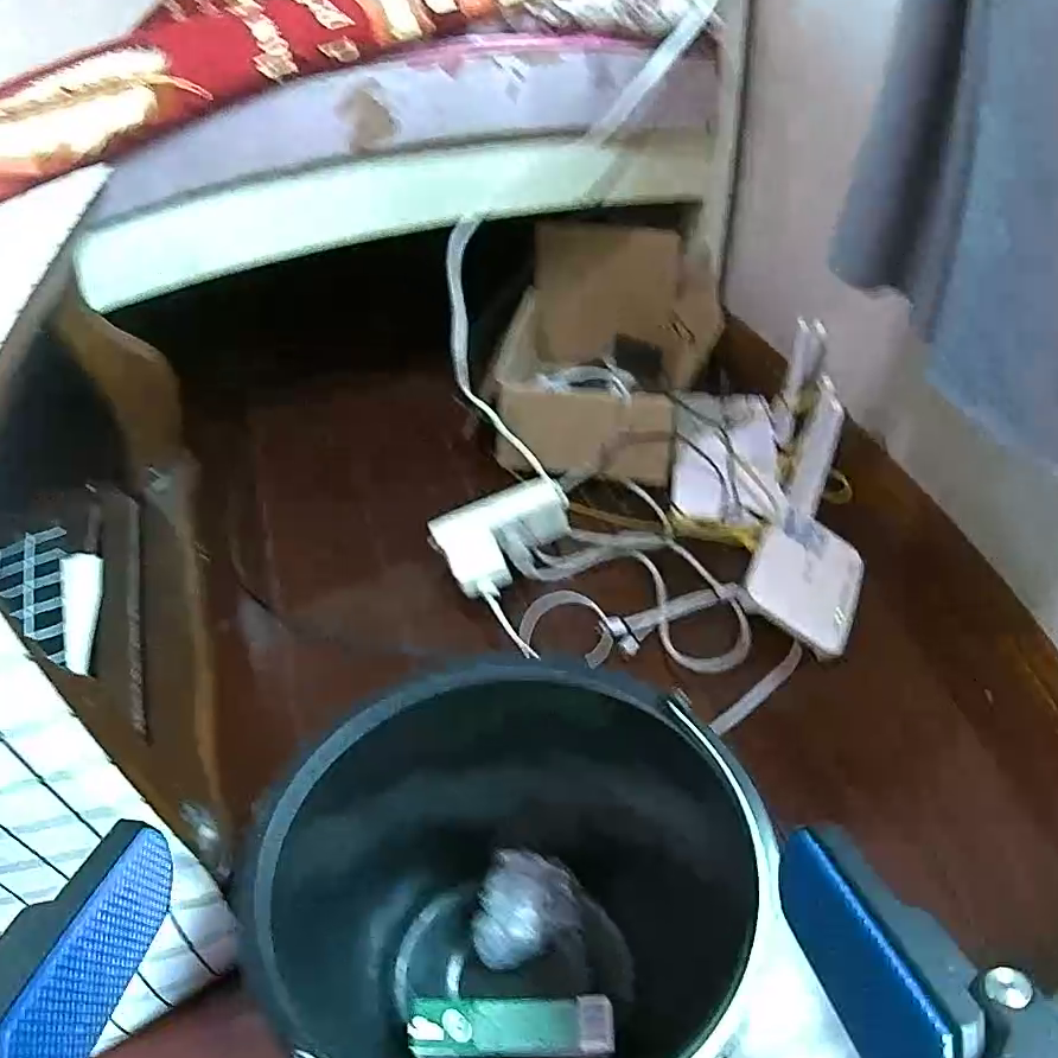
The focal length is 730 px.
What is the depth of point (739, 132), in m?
0.73
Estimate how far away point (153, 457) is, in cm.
72.1
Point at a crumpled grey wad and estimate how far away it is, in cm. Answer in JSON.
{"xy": [520, 909], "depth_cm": 47.6}
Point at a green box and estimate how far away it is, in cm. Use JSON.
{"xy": [507, 1027], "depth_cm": 41.3}
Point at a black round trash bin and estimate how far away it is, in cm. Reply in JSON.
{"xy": [715, 796], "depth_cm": 33.0}
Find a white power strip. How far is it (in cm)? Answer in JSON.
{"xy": [499, 523], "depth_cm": 70.4}
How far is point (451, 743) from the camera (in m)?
0.40
